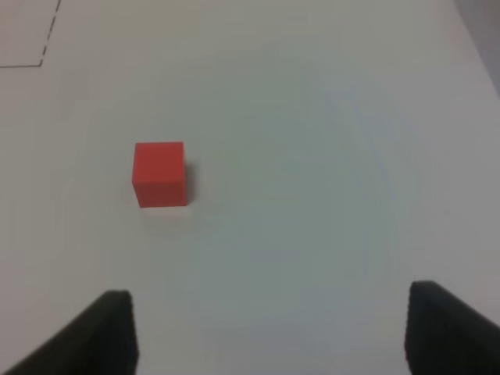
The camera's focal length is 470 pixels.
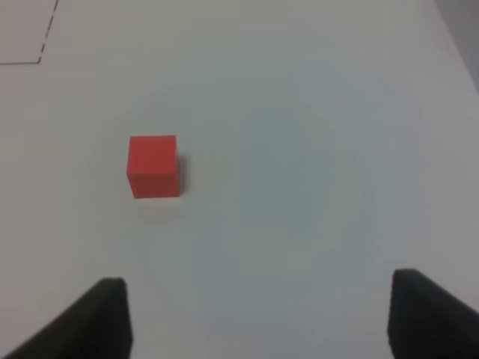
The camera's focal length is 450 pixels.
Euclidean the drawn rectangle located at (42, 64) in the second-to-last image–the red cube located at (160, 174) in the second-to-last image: 24 centimeters
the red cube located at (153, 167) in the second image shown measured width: 4 centimeters
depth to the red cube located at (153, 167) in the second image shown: 38 centimeters
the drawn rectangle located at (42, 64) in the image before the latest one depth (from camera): 52 centimeters
